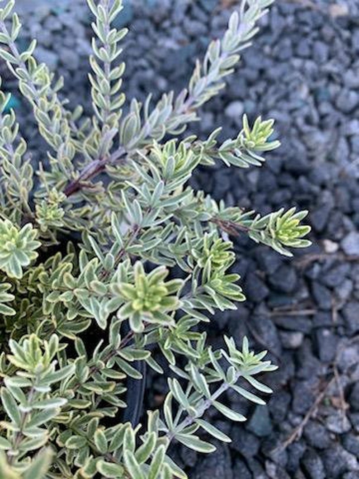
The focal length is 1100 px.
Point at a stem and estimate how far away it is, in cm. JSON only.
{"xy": [22, 425], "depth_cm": 43.1}
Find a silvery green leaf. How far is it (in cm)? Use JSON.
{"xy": [195, 443], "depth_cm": 46.9}
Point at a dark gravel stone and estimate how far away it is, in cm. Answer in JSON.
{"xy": [267, 333], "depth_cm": 65.8}
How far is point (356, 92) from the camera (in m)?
0.791
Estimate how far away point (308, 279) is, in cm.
68.9
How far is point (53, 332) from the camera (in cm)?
50.4
